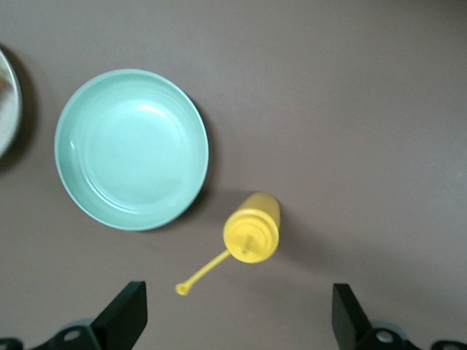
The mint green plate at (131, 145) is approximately 19.7 cm in width.
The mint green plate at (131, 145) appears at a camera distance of 41.3 cm.
